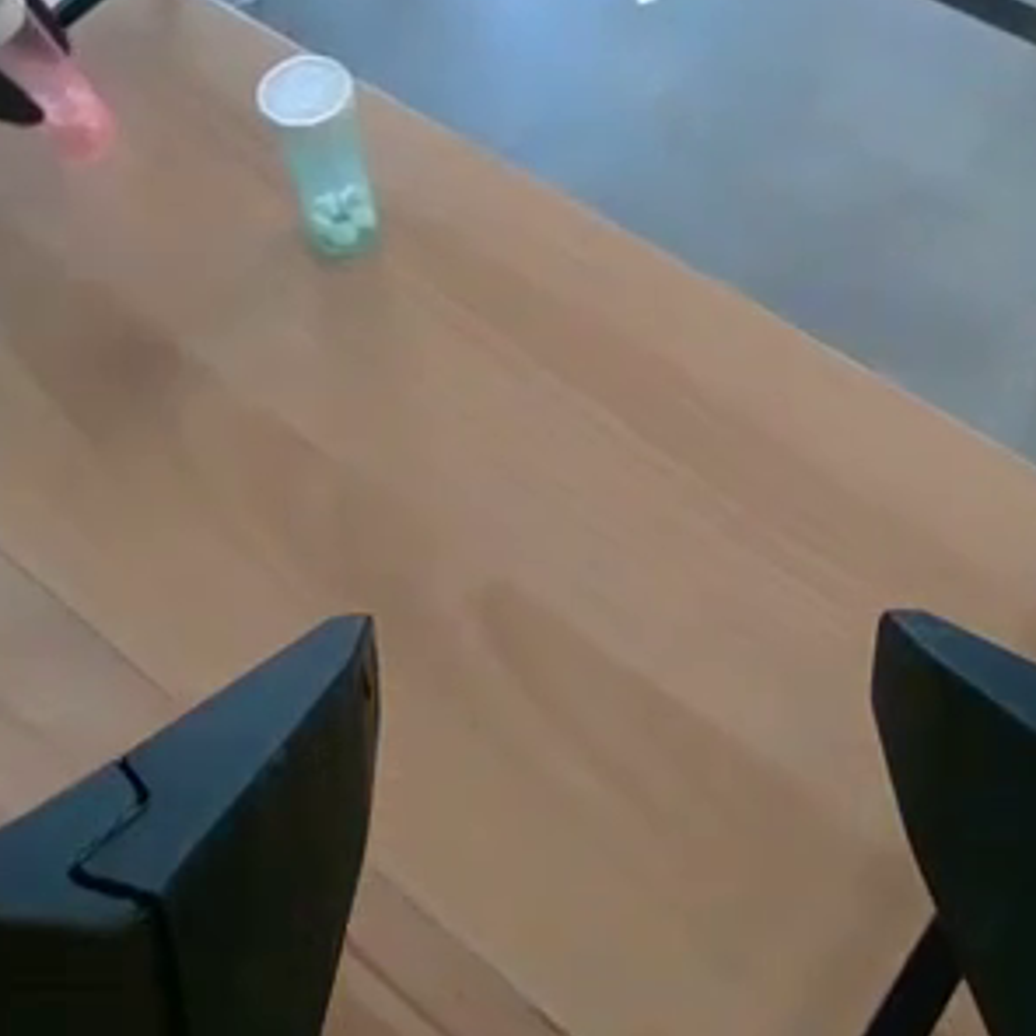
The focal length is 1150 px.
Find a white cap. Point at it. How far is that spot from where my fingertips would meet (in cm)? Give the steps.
Where the fingertips would meet: at (648, 660), depth: about 10.9 cm
White cap: at (309, 82), depth: about 31.9 cm
Ahead = object depth - fingertip depth = 31.9 - 10.9 = 21.0 cm
Right of the fingertips: about -7.4 cm
Down from the fingertips: about -12.6 cm
Straight-line distance = sqrt(ahead^2 + right^2 + down^2) = sqrt(21.0^2 + (-7.4)^2 + (-12.6)^2) = 25.6 cm
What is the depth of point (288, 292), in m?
0.36
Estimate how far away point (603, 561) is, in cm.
31.9
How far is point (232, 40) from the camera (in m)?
0.42
